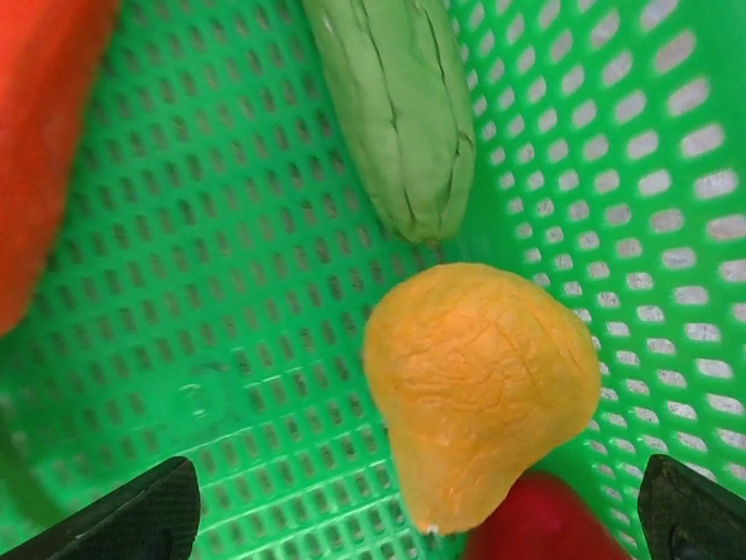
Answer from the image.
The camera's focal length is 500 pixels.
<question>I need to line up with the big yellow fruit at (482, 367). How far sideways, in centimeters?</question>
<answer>I'd say 1.2 cm right.</answer>
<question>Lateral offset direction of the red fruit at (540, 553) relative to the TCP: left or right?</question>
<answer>Right, I think.</answer>
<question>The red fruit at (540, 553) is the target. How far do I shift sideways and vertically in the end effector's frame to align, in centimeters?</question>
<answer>Shift 3.1 cm right and 4.0 cm down.</answer>
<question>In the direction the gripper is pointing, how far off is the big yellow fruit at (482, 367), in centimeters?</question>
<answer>Approximately 1.4 cm.</answer>
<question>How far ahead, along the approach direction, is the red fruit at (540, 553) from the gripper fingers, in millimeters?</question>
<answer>Around 16 mm forward.</answer>
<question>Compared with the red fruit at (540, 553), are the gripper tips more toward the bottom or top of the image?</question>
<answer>The gripper tips are nearer the top of the image than the red fruit at (540, 553).</answer>
